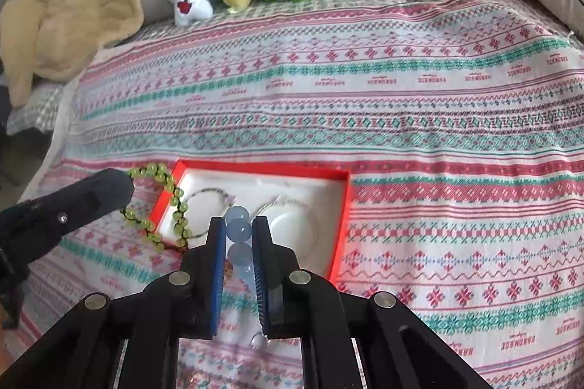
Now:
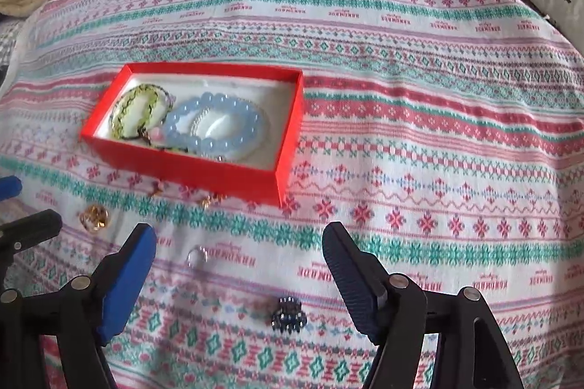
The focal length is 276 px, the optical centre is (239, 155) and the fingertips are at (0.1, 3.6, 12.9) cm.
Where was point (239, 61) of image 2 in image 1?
[288, 152]
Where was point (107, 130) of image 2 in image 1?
[169, 226]
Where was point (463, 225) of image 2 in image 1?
[497, 292]
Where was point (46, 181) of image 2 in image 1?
[110, 268]
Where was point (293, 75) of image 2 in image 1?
[342, 174]
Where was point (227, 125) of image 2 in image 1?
[283, 225]
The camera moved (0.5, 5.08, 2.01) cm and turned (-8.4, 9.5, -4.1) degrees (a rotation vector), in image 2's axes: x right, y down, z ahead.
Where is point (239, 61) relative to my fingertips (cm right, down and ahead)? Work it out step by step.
Match in image 1: (288, 152)
Lens distortion: small
With the camera's turn undone = (288, 152) rotated by (8.4, -9.5, 4.1) degrees = (244, 113)
Shift in y = 113 - 61 = 52 px
Pixels from centre = 113 - 155 = -42 px
Depth = (focal length * move down - pixels from centre * move ahead) / shift = (276 * 5.08 - (-42) * 2.01) / 52 = (1402.08 - (-84.42)) / 52 = 1486.5 / 52 = 28.6 cm
Right of the camera: about 0.0 cm
Down from the camera: about -10.0 cm
Offset = (right, down, depth) - fingertips = (0.0, -10.0, 28.6) - (0.1, 3.6, 12.9) = (-0.1, -13.6, 15.7) cm
Would the fingertips close on that exact spot? no
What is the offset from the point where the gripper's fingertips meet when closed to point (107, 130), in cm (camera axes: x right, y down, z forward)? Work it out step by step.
Match in image 1: (169, 226)
Lens distortion: too large to triangulate
Depth by eye: about 23.5 cm
Right of the camera: about -12.2 cm
Down from the camera: about -2.3 cm
Offset = (right, down, depth) - fingertips = (-12.2, -2.3, 23.5) - (0.1, 3.6, 12.9) = (-12.3, -5.9, 10.6) cm
Would the fingertips close on that exact spot? no
